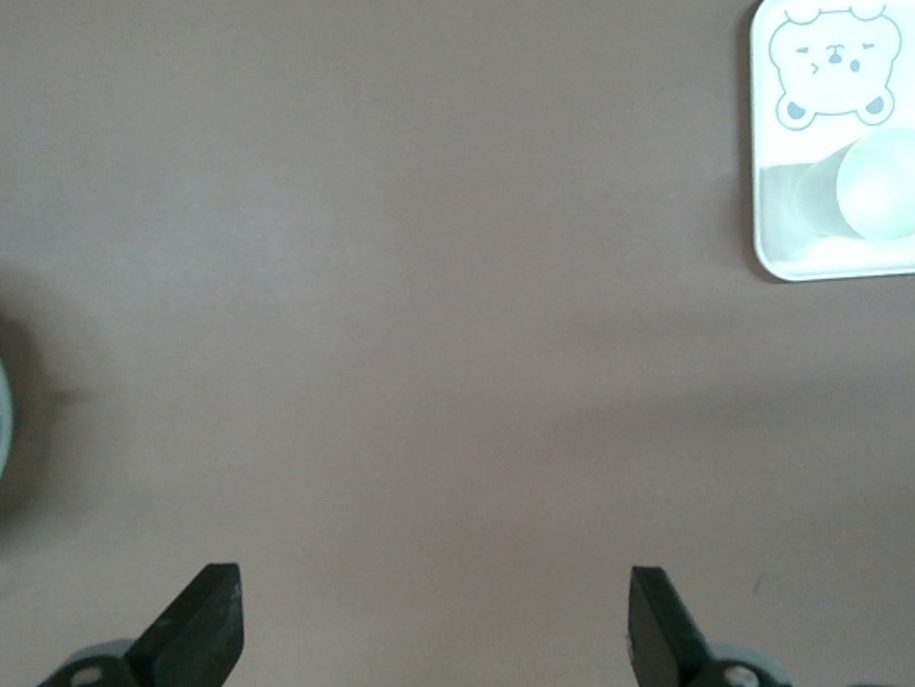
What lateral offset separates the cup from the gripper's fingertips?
286 mm to the right.
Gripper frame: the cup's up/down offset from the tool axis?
149 mm up.
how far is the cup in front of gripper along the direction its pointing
Approximately 295 mm.
